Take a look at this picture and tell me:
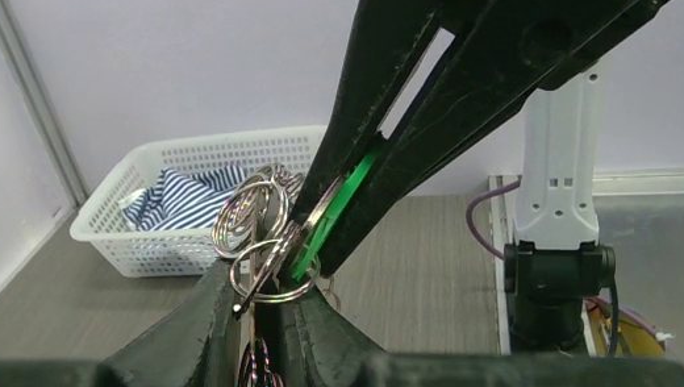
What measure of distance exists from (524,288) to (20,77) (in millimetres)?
821

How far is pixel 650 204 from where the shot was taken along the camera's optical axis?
78.6cm

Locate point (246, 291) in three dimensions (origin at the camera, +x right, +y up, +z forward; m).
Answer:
(-0.020, -0.021, 0.119)

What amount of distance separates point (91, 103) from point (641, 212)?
83.0 centimetres

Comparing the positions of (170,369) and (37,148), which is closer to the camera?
(170,369)

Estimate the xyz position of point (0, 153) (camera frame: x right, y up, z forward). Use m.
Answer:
(-0.544, 0.065, 0.842)

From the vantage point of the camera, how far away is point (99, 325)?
0.710 metres

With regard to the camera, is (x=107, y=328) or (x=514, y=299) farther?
(x=107, y=328)

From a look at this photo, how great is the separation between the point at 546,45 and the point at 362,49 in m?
0.033

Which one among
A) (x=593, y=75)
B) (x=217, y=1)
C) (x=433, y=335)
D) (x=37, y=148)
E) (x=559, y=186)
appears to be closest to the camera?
(x=593, y=75)

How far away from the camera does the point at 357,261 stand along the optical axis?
76.0cm

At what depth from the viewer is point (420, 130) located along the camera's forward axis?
0.118m

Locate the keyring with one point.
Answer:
(266, 271)

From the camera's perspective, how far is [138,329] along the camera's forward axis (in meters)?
0.695

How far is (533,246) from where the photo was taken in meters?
0.515

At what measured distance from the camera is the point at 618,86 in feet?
2.572

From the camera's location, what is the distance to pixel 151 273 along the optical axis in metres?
0.767

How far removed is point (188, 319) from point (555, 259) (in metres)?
0.468
